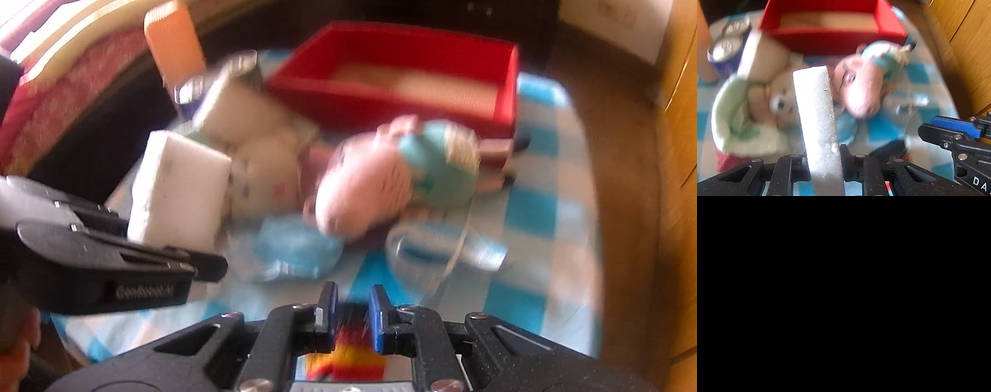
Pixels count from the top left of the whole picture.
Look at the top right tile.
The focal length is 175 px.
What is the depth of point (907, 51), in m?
0.295
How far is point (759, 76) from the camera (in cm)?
21.5
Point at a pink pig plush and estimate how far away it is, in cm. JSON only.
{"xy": [862, 90], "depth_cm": 22.8}
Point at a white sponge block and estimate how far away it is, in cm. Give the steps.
Position in the image: (816, 120)
Opposite edges: (802, 135), (836, 130)
Size in pixels = √((836 - 802)² + (135 - 130)²) = 34 px
Real size ≈ 1.9 cm
Depth = focal length · real size / size in pixels = 175 · 1.9 / 34 = 9.8 cm
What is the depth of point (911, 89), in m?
0.323
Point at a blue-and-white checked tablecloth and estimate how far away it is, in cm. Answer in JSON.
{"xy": [878, 130], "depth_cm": 28.0}
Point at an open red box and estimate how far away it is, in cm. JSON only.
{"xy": [833, 44], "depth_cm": 31.3}
